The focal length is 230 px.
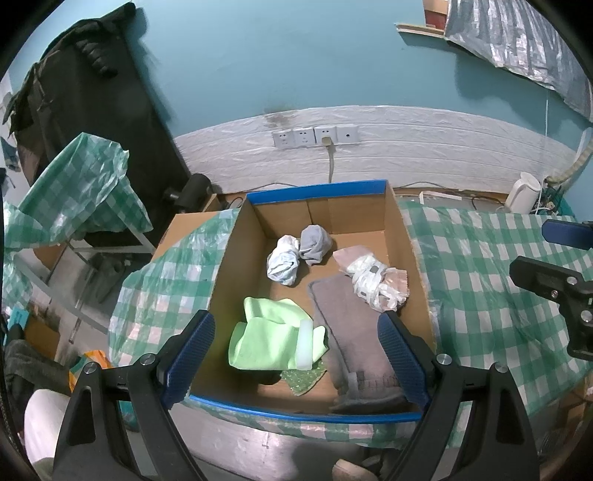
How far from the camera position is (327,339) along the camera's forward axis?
0.851 ft

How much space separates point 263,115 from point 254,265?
2.238 ft

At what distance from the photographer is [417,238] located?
0.347 metres

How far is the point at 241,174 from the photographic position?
1.025 metres

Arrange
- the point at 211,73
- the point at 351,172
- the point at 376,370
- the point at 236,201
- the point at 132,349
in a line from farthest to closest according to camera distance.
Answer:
the point at 236,201 → the point at 351,172 → the point at 211,73 → the point at 132,349 → the point at 376,370

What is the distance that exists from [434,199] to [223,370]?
40.40 inches

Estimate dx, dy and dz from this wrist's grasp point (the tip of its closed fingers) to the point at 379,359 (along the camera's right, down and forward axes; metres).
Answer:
(0.094, 0.087, 0.087)

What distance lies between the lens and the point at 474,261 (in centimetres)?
30.2

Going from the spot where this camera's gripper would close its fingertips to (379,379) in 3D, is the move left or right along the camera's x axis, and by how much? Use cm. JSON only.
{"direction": "right", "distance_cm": 8.8}

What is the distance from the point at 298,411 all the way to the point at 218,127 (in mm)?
997

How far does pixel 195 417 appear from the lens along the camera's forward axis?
23.16 inches

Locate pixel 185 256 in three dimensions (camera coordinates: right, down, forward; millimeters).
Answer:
(-227, 14, 437)

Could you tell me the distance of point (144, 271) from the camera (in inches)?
16.09

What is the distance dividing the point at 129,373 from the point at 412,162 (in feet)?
3.310

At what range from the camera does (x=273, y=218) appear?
39.0 cm

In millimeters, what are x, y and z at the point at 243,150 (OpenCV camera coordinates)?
(-226, -437, 913)

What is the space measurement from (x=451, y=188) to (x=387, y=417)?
105.1 cm

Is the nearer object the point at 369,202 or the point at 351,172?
the point at 369,202

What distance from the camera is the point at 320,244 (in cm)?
34.7

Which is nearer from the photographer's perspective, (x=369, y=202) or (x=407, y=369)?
(x=407, y=369)

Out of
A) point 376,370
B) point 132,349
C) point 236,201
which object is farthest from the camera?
point 236,201

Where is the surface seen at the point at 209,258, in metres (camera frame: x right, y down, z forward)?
(-0.171, 0.017, 0.435)

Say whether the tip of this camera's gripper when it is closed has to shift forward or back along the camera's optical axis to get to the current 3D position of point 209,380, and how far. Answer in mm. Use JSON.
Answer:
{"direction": "forward", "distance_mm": 73}

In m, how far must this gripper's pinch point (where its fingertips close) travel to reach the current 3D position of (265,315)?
0.175

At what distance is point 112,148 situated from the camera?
1.344 ft

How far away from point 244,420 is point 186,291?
0.866ft

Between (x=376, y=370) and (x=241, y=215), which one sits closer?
(x=376, y=370)
